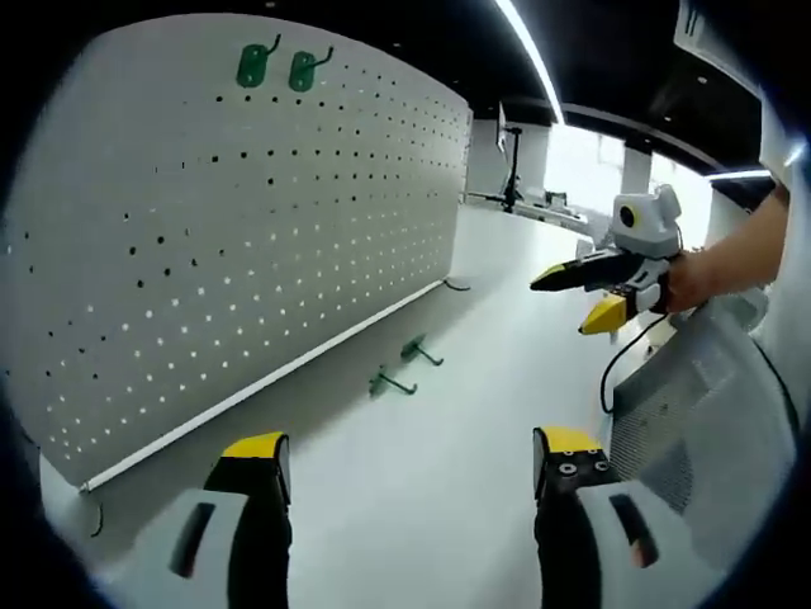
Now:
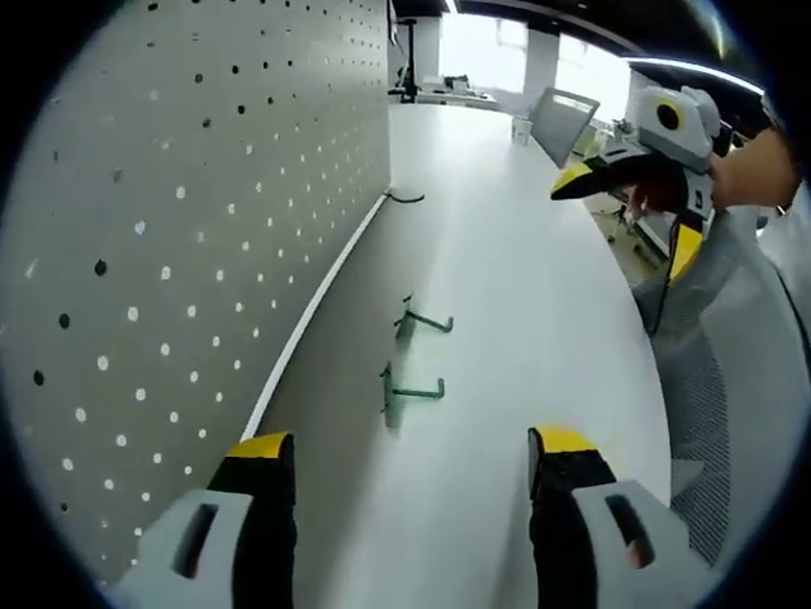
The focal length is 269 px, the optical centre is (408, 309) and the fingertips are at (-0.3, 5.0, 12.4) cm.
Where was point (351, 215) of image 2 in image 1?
[399, 287]
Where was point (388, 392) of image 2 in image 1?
[380, 376]
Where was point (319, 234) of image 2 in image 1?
[367, 290]
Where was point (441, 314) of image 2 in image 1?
[439, 356]
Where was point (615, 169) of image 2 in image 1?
[587, 266]
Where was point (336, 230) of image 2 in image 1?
[381, 293]
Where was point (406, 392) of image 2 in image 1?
[391, 381]
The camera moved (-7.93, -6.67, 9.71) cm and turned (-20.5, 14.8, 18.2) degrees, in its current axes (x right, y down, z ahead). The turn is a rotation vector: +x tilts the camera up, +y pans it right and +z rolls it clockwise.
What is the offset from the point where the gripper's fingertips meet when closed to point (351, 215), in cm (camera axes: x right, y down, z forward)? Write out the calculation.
Same point in image 1: (399, 287)
Lens distortion: too large to triangulate
Depth ≈ 28.0 cm
Right of the camera ≈ -6.3 cm
Down from the camera ≈ -10.4 cm
Offset = (right, down, depth) - fingertips = (-6.3, -10.4, 28.0) - (-0.3, 5.0, 12.4) = (-6.0, -15.4, 15.6) cm
Between the fingers? no
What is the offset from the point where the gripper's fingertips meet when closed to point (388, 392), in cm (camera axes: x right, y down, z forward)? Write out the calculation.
Same point in image 1: (380, 376)
Lens distortion: small
With the camera's turn undone = (380, 376) rotated by (20.5, -14.8, -18.2) degrees = (317, 297)
Parallax in y = 297 - 392 = -95 px
Pixels from centre = 297 - 309 = -12 px
Depth = (focal length · move down - pixels from centre · move ahead) / parallax = (269 · (-6.67) - (-12) · 9.71) / (-95) = (-1794.23 - (-116.52)) / (-95) = -1677.71 / (-95) = 17.7 cm
Right of the camera ≈ -1.4 cm
Down from the camera ≈ 5.6 cm
Offset = (right, down, depth) - fingertips = (-1.4, 5.6, 17.7) - (-0.3, 5.0, 12.4) = (-1.1, 0.6, 5.3) cm
Between the fingers? no
